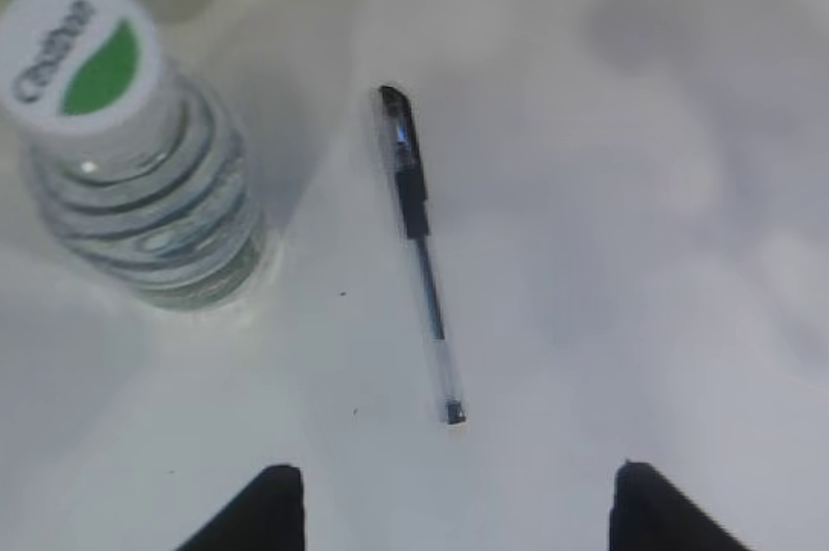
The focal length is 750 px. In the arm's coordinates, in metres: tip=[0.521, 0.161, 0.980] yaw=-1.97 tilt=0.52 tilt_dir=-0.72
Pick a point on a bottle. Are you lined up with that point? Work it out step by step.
Bottle: pixel (137, 177)
Where the gripper would land: (365, 450)
Error right in the picture ≈ -0.065 m
Error up in the picture ≈ 0.069 m
Picture right, in the arm's axes = (cos(yaw), sin(yaw)) = (cos(-1.97), sin(-1.97)) = (-0.389, -0.921)
Picture up, in the arm's axes = (-sin(yaw), cos(yaw)) = (0.921, -0.389)
Move = error right × picture right + error up × picture up = -0.065 × (-0.389, -0.921) + 0.069 × (0.921, -0.389) = (0.089, 0.033) m
Goal = tip + move = (0.521, 0.161) + (0.089, 0.033) = (0.610, 0.194) m
Distance to move = √(0.089² + 0.033²) = 0.095 m
Lined up (within 0.02 m)? 0.095 ≥ 0.02, so no
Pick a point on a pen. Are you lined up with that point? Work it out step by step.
Pen: pixel (409, 174)
Where the gripper would land: (365, 450)
Error right in the picture ≈ 0.016 m
Error up in the picture ≈ 0.123 m
Picture right, in the arm's axes = (cos(yaw), sin(yaw)) = (cos(-1.97), sin(-1.97)) = (-0.389, -0.921)
Picture up, in the arm's axes = (-sin(yaw), cos(yaw)) = (0.921, -0.389)
Move = error right × picture right + error up × picture up = 0.016 × (-0.389, -0.921) + 0.123 × (0.921, -0.389) = (0.107, -0.063) m
Goal = tip + move = (0.521, 0.161) + (0.107, -0.063) = (0.628, 0.098) m
Distance to move = √(0.107² + (-0.063)²) = 0.124 m
Lined up (within 0.02 m)? 0.124 ≥ 0.02, so no
